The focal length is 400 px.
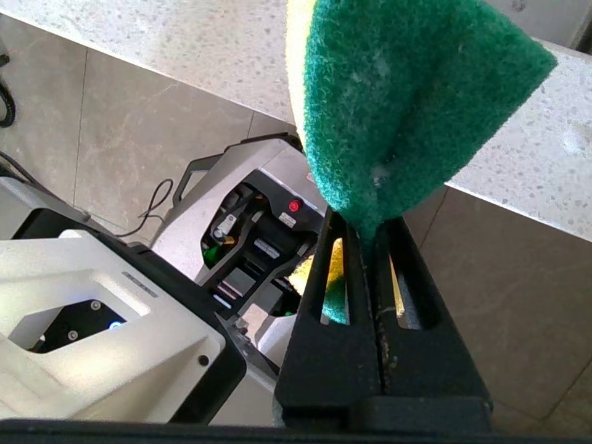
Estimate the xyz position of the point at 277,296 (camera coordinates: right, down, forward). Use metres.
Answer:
(-0.058, 0.245, 1.299)

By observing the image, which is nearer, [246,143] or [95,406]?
[95,406]

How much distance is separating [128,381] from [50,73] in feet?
5.706

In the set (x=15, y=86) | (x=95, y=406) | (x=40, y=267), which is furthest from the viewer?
(x=15, y=86)

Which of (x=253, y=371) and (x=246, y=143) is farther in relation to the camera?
(x=246, y=143)

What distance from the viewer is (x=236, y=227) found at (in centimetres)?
116.4

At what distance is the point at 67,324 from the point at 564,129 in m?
0.493

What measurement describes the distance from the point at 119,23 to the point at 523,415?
64.45 inches

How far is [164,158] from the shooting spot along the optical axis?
154.1cm

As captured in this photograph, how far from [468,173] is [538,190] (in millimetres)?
47

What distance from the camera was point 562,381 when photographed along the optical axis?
128.6cm

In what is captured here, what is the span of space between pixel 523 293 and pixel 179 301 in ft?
4.018

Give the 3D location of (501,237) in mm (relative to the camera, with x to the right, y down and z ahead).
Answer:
(681, 53, 1256)

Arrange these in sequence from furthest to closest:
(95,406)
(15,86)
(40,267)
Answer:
(15,86) > (40,267) > (95,406)

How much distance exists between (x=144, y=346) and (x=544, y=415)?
5.035ft

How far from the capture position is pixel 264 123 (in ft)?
4.336

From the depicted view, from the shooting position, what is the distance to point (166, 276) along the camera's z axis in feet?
1.597

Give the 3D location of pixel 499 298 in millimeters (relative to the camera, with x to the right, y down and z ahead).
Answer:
(695, 263, 1290)

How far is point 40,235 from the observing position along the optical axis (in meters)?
0.439

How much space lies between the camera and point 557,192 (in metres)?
0.251

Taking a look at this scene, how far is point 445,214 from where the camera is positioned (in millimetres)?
1295

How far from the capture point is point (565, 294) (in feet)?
4.056

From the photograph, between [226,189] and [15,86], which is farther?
[15,86]
